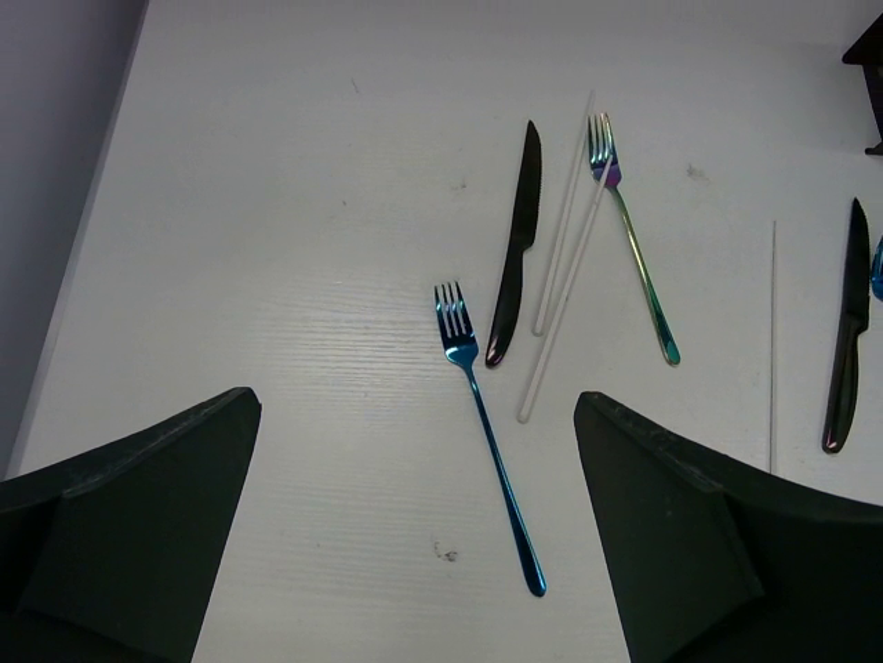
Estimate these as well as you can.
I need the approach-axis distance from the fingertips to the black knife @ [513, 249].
About 231 millimetres

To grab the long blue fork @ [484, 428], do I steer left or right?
Right

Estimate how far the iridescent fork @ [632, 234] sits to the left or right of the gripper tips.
Right by 157 millimetres

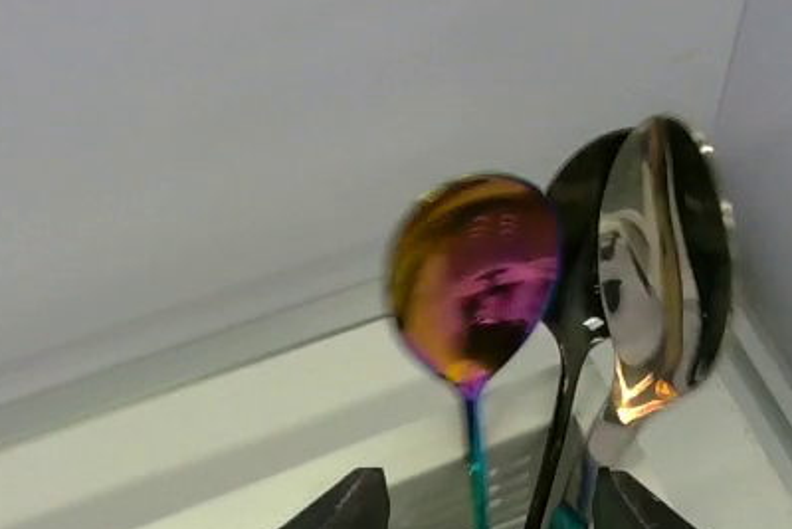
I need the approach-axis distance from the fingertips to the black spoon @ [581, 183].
About 59 millimetres

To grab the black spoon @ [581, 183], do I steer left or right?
Right

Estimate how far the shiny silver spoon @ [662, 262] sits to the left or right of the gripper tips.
Right by 36 millimetres

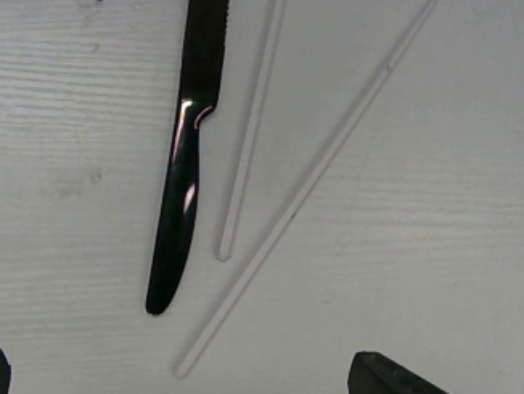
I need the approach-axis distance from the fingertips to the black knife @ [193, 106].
About 174 millimetres

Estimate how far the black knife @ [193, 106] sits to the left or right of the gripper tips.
Right by 1 millimetre

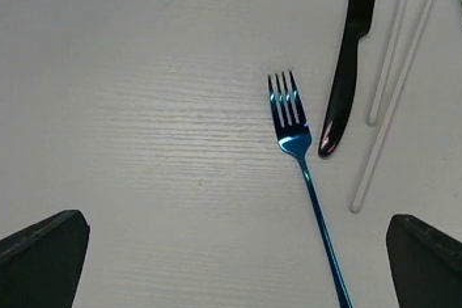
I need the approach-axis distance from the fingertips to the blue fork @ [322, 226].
About 109 millimetres

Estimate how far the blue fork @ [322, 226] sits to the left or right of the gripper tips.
Right by 51 millimetres

